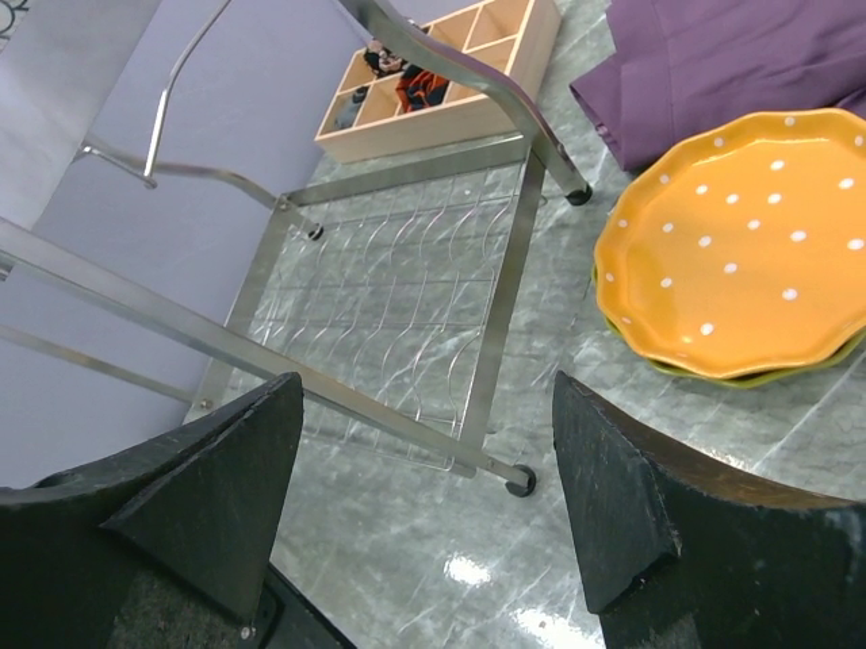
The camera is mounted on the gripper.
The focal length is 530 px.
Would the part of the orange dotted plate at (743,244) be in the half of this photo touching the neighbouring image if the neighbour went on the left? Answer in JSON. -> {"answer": "no"}
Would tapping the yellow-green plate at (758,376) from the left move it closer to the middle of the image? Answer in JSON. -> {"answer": "no"}
